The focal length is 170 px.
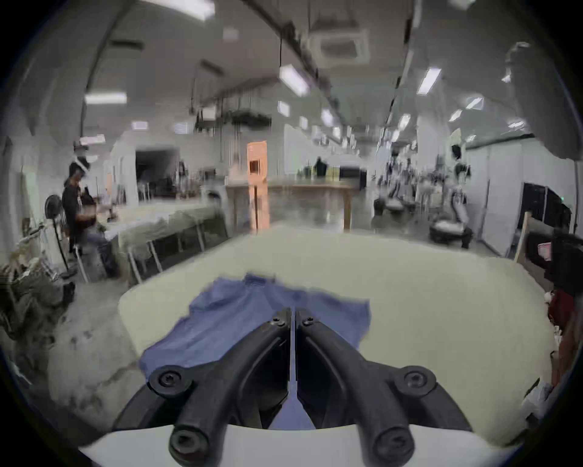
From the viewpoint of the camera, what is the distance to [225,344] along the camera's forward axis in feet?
1.087

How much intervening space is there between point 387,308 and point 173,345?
59.2 cm

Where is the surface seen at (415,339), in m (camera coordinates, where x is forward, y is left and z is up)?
(0.305, -0.309, -0.265)

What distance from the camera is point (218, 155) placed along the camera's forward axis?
22.719 feet

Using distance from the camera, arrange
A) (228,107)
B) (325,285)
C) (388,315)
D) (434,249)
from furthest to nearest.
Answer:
(228,107) > (434,249) > (325,285) > (388,315)

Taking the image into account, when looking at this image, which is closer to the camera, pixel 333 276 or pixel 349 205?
pixel 333 276

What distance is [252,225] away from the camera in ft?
9.423

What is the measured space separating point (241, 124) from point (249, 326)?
7.495 metres

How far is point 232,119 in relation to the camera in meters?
5.417

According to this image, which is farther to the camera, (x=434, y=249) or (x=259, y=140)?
(x=259, y=140)

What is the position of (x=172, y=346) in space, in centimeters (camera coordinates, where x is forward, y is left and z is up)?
(29.3, 28.9, -27.3)

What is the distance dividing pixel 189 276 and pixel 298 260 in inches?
18.37

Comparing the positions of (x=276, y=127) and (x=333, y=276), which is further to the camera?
(x=276, y=127)

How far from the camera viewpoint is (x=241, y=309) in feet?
1.457

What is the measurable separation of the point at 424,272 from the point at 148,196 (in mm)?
7006

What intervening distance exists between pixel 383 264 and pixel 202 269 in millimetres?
782

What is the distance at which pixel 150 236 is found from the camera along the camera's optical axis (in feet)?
3.538

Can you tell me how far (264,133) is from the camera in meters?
6.640

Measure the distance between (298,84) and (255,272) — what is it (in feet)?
15.942

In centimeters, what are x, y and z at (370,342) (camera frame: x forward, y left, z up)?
(32.8, -18.6, -25.6)

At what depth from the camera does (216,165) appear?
275.13 inches

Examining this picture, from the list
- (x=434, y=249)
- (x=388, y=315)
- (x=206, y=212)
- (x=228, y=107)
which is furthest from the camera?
(x=228, y=107)

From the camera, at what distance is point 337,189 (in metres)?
1.775
